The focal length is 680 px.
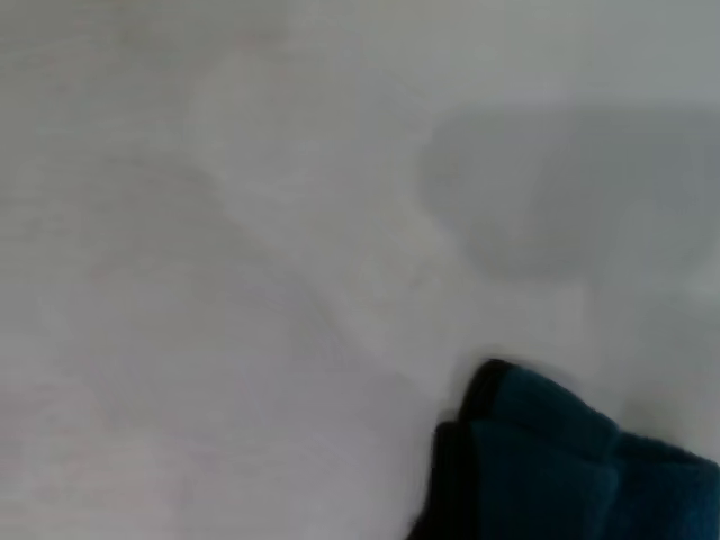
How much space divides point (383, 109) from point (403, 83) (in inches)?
0.43

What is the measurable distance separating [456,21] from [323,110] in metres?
0.053

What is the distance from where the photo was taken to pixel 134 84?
212 millimetres

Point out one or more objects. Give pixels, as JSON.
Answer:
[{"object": "blue rag", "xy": [563, 471]}]

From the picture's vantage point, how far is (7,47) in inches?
8.07

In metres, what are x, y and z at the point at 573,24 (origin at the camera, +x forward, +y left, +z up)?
(0.235, -0.070, 0.085)

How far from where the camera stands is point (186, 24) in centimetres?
20.8

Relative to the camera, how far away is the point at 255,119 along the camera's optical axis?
21.7 cm

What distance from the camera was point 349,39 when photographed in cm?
22.2

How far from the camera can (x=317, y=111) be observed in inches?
8.71

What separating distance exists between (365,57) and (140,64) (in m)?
0.070

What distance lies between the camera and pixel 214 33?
21.0 cm

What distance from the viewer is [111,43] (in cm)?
20.9

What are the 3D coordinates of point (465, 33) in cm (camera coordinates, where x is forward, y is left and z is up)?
(22.7, -3.2, 7.9)
